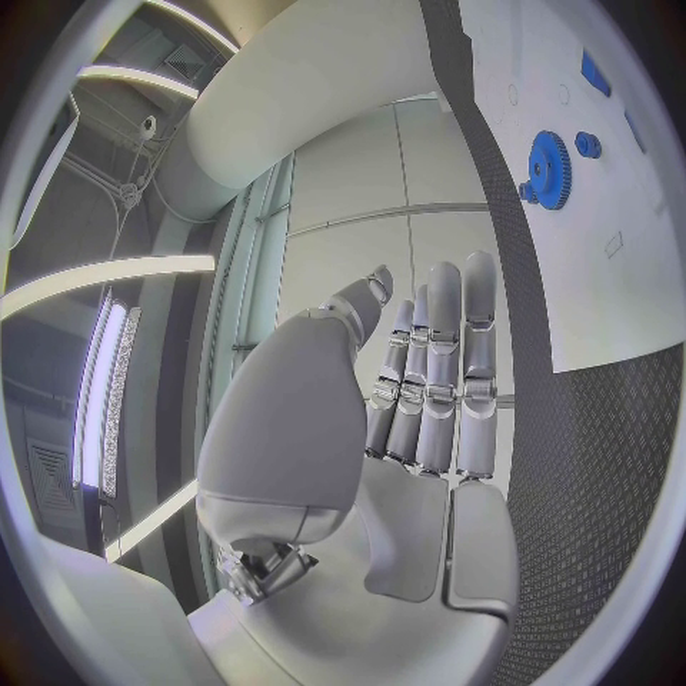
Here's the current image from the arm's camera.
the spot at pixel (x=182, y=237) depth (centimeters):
143.1
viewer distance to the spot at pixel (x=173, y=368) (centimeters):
146.1
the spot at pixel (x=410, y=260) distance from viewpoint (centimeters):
103.4
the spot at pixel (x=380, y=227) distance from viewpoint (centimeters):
112.2
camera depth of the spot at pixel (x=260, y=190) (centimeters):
185.5
